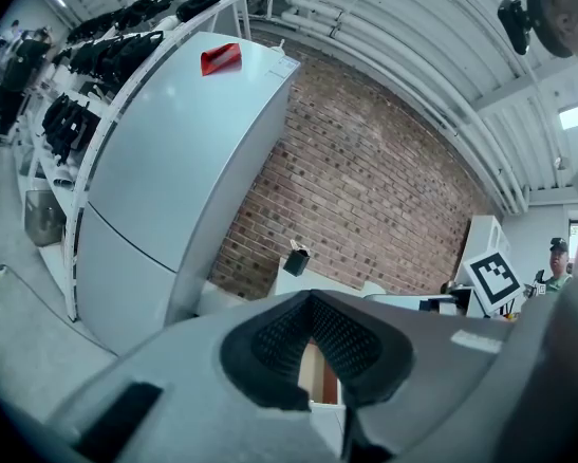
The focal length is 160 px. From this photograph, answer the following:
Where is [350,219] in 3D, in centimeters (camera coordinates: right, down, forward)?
(44.4, -8.4, 109.7)

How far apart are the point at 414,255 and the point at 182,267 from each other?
63.02 inches

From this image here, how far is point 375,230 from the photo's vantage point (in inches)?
43.96

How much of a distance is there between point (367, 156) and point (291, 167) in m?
0.608

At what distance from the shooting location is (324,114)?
1.010 metres

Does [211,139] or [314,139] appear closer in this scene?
[211,139]

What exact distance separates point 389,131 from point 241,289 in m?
1.735

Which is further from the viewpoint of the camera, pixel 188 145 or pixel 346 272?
pixel 346 272

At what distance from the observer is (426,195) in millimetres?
1114

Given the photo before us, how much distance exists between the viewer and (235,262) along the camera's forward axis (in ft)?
3.553

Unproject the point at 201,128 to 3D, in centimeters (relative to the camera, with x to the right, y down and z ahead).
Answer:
(-28.1, -30.9, 40.6)

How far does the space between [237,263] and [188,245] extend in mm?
647

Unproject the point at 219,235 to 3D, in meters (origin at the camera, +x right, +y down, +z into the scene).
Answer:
(-0.372, 0.024, 0.829)

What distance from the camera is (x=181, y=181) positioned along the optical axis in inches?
16.63

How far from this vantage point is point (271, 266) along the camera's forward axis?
1.100 meters

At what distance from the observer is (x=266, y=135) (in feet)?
2.160

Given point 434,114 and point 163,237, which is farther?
point 434,114

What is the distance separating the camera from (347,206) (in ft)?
3.568

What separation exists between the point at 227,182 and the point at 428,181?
1.634 metres

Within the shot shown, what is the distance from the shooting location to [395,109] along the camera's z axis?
3.358ft

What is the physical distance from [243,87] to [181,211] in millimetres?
447
